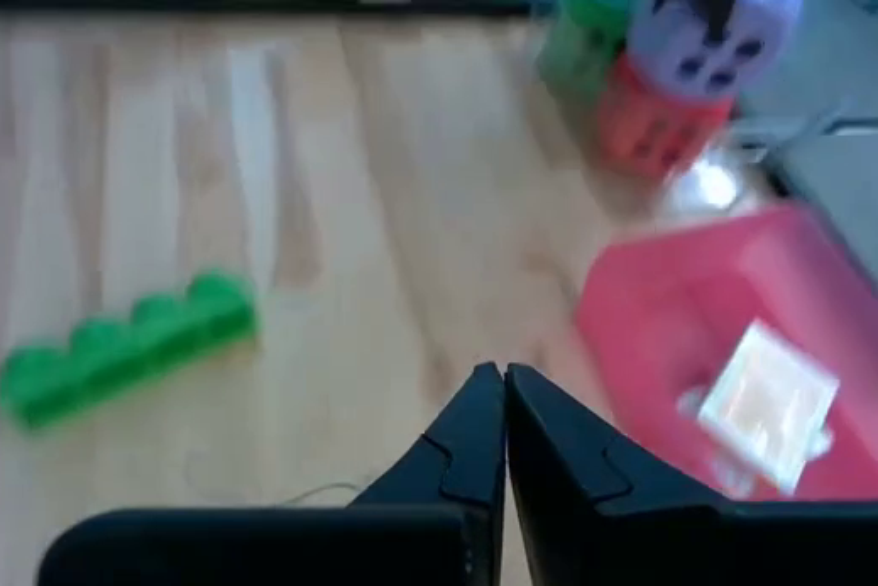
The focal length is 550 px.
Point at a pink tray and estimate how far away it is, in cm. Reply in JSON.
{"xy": [680, 287], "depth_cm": 42.2}
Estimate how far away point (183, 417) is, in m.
0.304
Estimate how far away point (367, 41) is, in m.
0.503
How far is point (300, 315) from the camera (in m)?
0.349
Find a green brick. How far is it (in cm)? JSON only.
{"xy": [120, 353], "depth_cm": 28.6}
